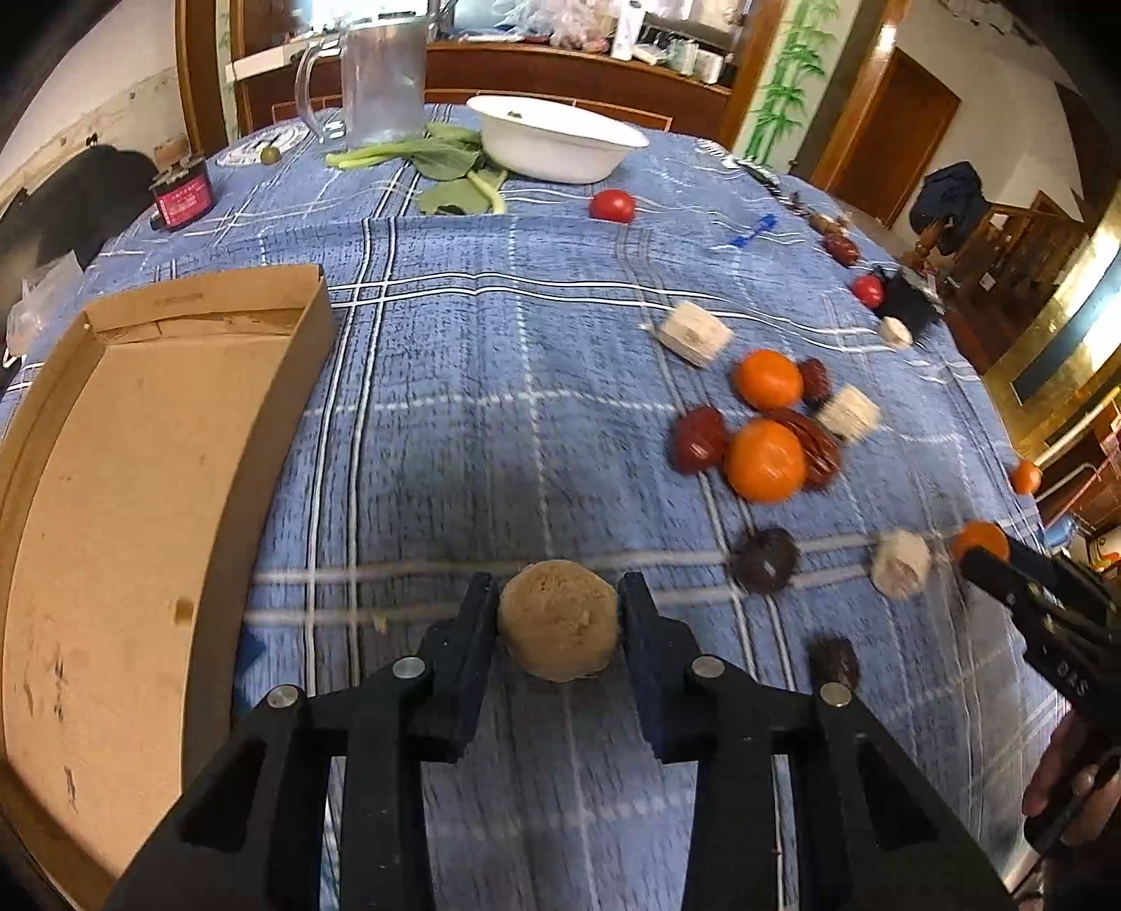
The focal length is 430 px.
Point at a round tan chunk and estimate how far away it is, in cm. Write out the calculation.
Location: (559, 628)
Endpoints: (497, 621), (619, 621)
Apparent span = 619 - 497 = 122 px
True span ≈ 3.0 cm
Distance = focal length * true span / apparent span = 430 * 3.0 / 122 = 10.6 cm
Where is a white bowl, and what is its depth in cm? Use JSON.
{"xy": [554, 144], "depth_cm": 24.4}
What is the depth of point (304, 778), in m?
0.050
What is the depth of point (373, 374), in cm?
17.1
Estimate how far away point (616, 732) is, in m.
0.117
